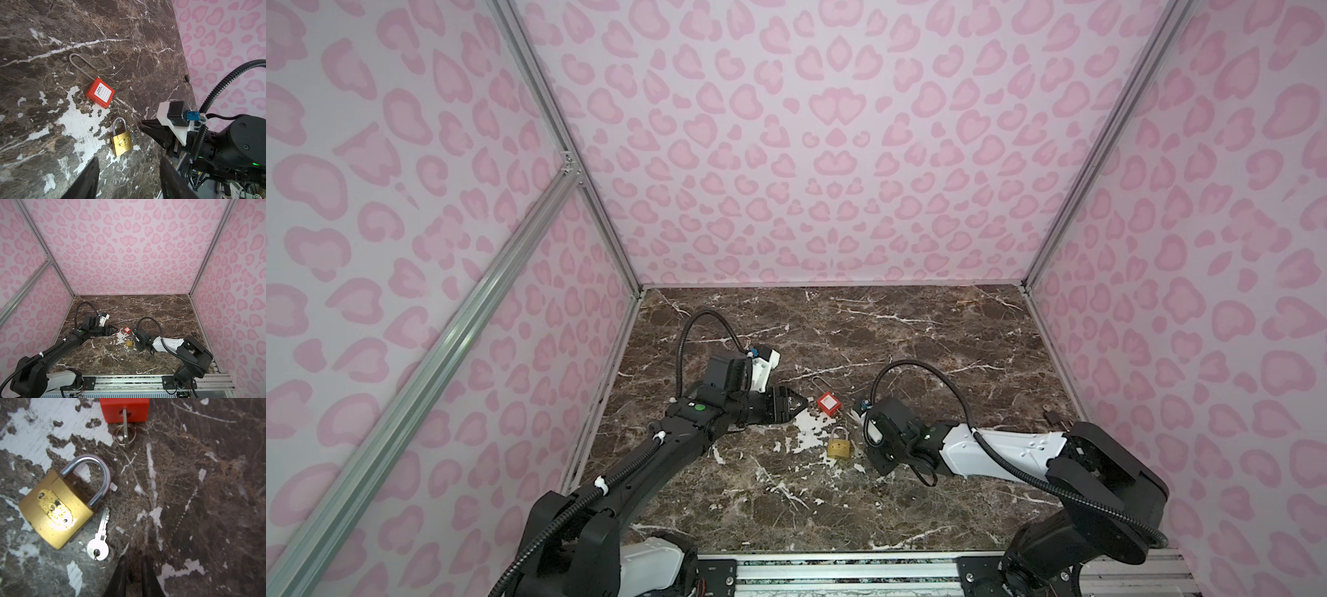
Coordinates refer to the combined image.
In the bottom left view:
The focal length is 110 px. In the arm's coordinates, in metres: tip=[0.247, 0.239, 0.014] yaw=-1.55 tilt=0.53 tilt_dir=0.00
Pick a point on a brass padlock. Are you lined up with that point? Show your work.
Brass padlock: at (57, 511)
Spot straight below the gripper: (132, 558)
Gap right in the picture ≈ -0.056 m
Gap up in the picture ≈ 0.039 m
Picture right, in the arm's axes = (cos(yaw), sin(yaw)) = (cos(-1.55), sin(-1.55)) = (0.021, -1.000)
Picture up, in the arm's axes = (-sin(yaw), cos(yaw)) = (1.000, 0.021)
Move = gap right × picture right + gap up × picture up = -0.056 × (0.021, -1.000) + 0.039 × (1.000, 0.021) = (0.038, 0.057) m
Goal = tip + move = (0.247, 0.239) + (0.038, 0.057) = (0.285, 0.296) m
Length of the move = √(0.038² + 0.057²) = 0.069 m
Lined up (within 0.02 m)? 0.069 ≥ 0.02, so no
